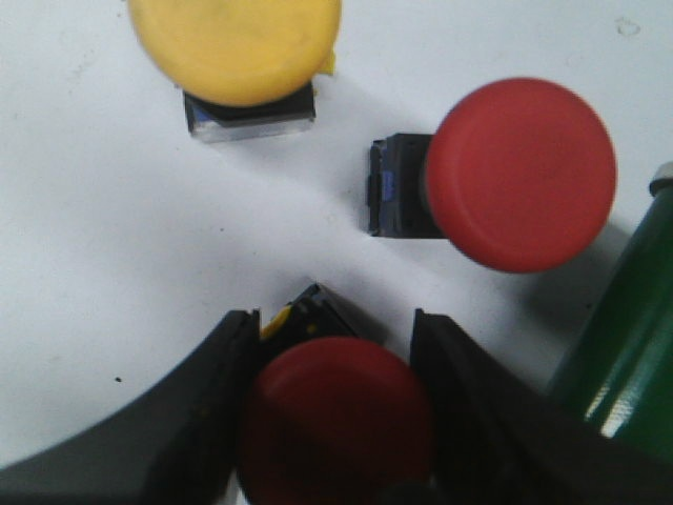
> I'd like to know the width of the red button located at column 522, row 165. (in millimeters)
about 39 millimeters
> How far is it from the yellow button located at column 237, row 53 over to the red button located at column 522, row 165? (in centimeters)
about 6 centimeters
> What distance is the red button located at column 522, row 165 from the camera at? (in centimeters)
about 10 centimeters
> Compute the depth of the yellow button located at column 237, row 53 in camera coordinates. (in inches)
about 4 inches
